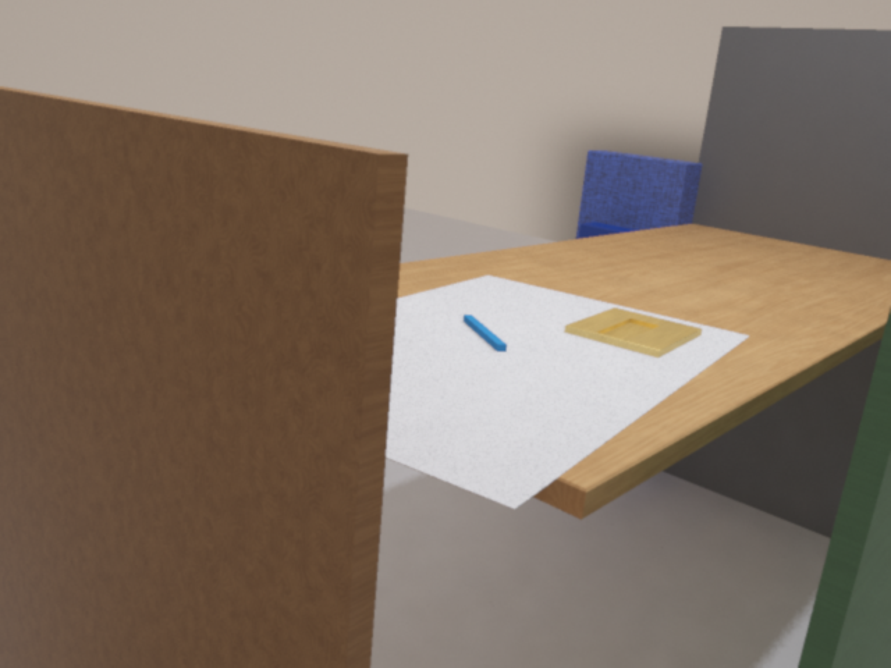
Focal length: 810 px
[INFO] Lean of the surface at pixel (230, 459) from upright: 0°
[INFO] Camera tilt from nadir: 73°
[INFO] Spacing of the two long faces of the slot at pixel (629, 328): 45 mm
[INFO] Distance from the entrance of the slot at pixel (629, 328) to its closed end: 6 mm
